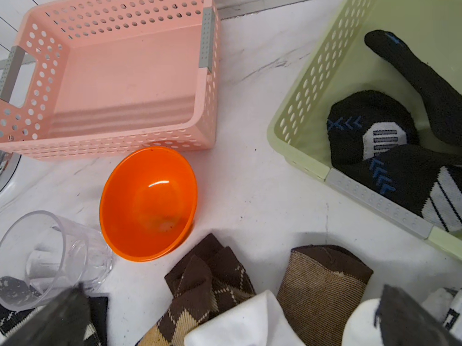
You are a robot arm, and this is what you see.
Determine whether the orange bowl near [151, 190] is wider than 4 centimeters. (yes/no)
yes
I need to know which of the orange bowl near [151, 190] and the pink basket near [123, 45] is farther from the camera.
pink basket
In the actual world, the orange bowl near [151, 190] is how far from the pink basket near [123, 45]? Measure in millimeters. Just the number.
249
